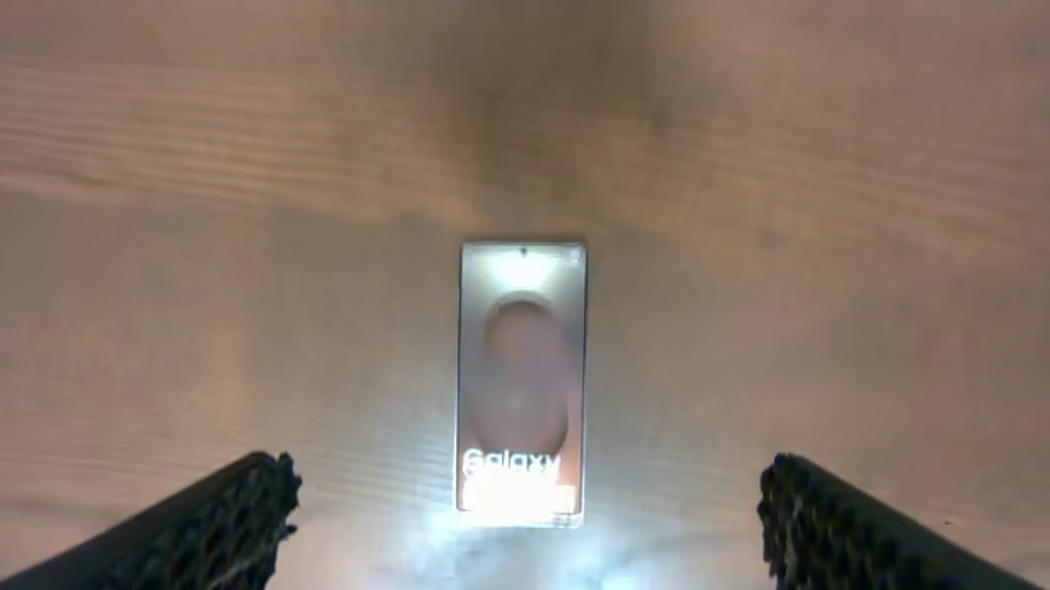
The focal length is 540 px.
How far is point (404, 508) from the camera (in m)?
0.33
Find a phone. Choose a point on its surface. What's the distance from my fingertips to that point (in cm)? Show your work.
Where the fingertips would meet: pixel (523, 484), depth ~ 9.5 cm
Phone: pixel (522, 277), depth ~ 32.0 cm
Ahead = object depth - fingertip depth = 32.0 - 9.5 = 22.5 cm
Right of the fingertips ~ -0.3 cm
Down from the fingertips ~ -4.4 cm
Total distance = sqrt(ahead**2 + right**2 + down**2) = sqrt(22.5**2 + (-0.3)**2 + (-4.4)**2) = 22.9 cm
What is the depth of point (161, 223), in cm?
32.8
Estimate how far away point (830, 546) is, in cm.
7.8
